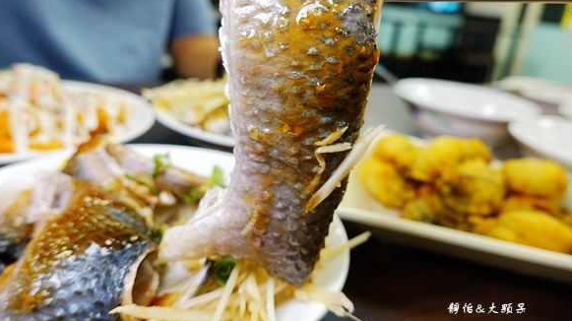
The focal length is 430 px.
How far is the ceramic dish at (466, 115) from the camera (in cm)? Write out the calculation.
Edges: (393, 90), (541, 112)
True size ≈ 14.6 cm
Size in pixels = sqrt((541 - 393)^2 + (112 - 90)^2) = 150 px
Depth = focal length * true size / size in pixels = 430 * 14.6 / 150 = 41.9 cm
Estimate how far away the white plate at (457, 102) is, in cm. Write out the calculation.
Edges: (392, 88), (539, 113)
True size ≈ 14.3 cm
Size in pixels = sqrt((539 - 392)^2 + (113 - 88)^2) = 149 px
Depth = focal length * true size / size in pixels = 430 * 14.3 / 149 = 41.3 cm
